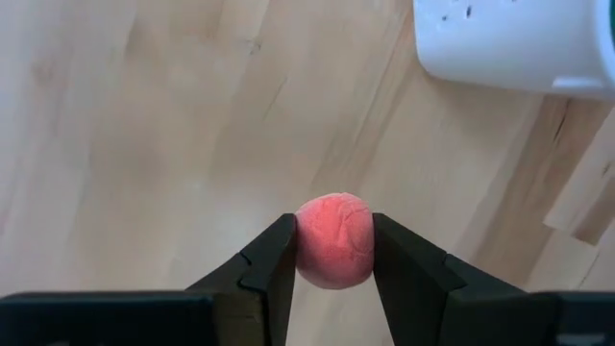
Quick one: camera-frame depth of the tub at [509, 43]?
3.0 inches.

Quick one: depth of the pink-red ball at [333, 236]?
3.7 inches.

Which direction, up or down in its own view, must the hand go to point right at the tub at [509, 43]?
Up.

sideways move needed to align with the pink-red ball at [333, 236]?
Left: 0.1 inches.

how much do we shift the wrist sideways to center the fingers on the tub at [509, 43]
Right: 1.6 inches.

